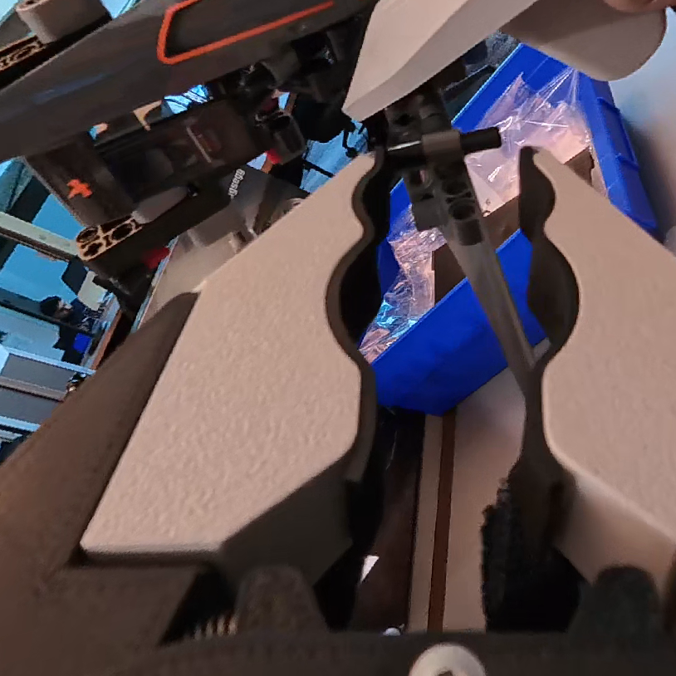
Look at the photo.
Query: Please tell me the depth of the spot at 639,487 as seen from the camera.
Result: 6.6 cm.
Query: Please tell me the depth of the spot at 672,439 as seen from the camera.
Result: 7.0 cm.
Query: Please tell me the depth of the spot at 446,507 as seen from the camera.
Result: 56.3 cm.
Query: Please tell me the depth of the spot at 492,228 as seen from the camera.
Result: 56.8 cm.
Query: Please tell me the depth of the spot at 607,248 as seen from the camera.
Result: 9.5 cm.
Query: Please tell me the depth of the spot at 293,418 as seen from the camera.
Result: 8.0 cm.
